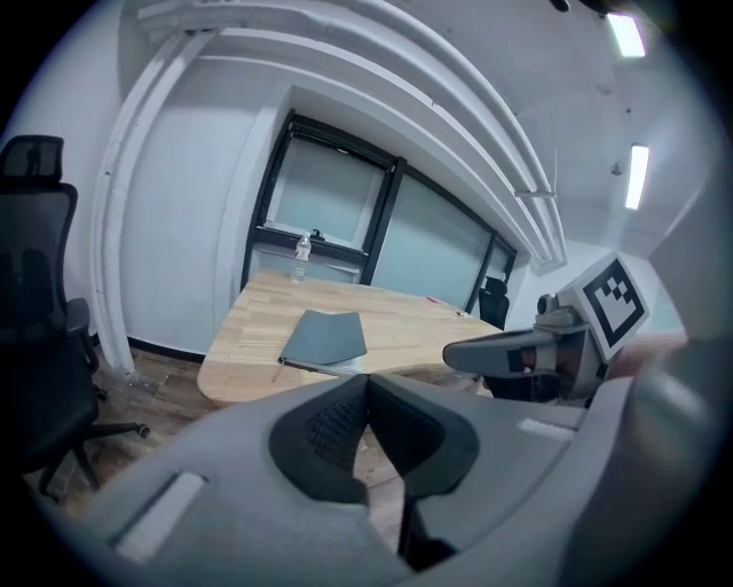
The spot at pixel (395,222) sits 146 cm from the camera.
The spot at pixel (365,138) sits 106 cm from the camera.
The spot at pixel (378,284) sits 158 cm from the camera.
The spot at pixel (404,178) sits 136 cm from the camera.
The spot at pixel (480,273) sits 213 cm from the camera.
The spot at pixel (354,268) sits 144 cm from the camera.
